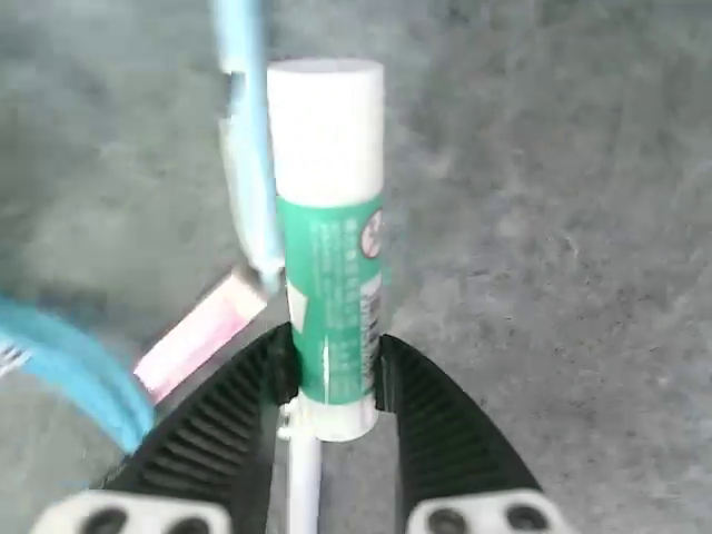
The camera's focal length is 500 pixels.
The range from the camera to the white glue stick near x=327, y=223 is 0.097 m.
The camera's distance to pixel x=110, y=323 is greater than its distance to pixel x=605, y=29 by 0.038 m.
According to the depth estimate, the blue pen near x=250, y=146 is 0.164 m from the camera.
